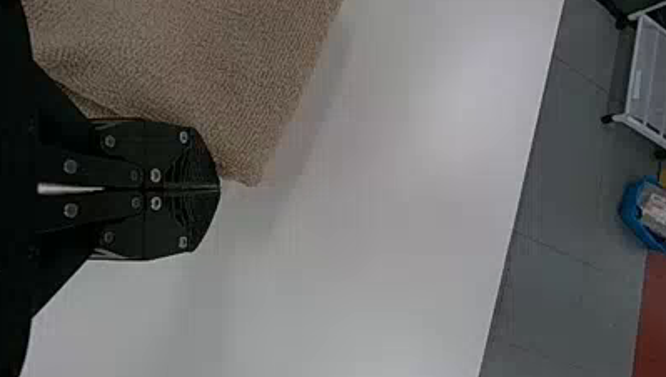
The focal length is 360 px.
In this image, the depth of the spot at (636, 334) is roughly 154 centimetres.
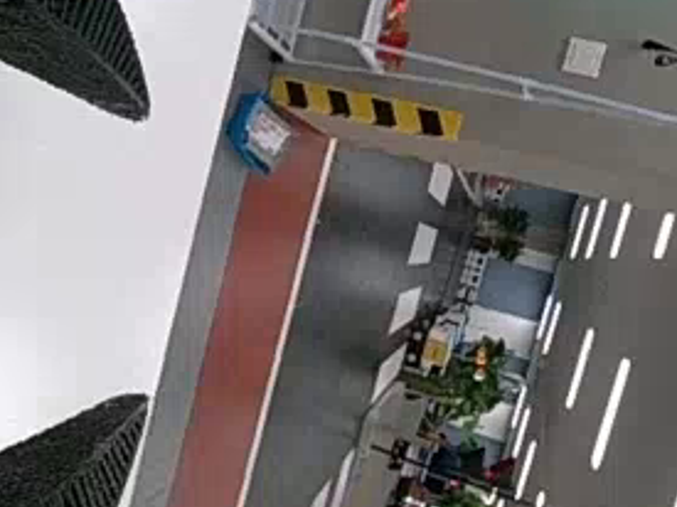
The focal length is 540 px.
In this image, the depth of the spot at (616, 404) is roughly 557 centimetres.
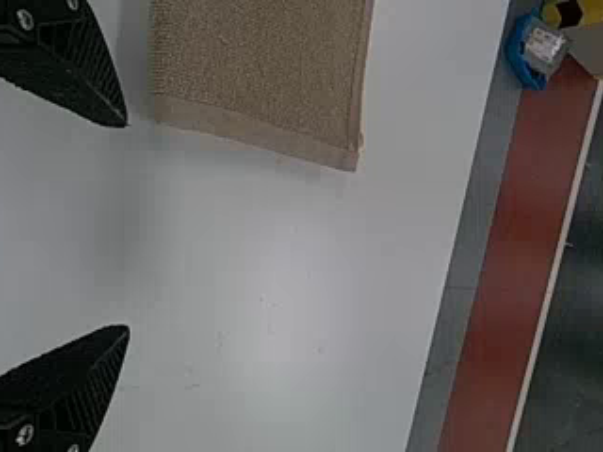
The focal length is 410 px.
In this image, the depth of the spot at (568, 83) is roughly 230 centimetres.
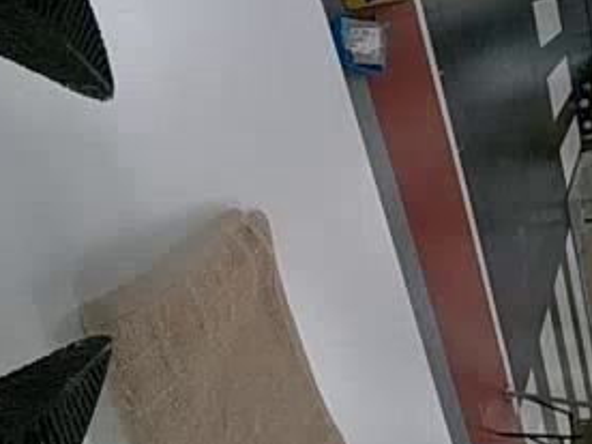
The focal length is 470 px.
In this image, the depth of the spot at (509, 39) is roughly 448 centimetres.
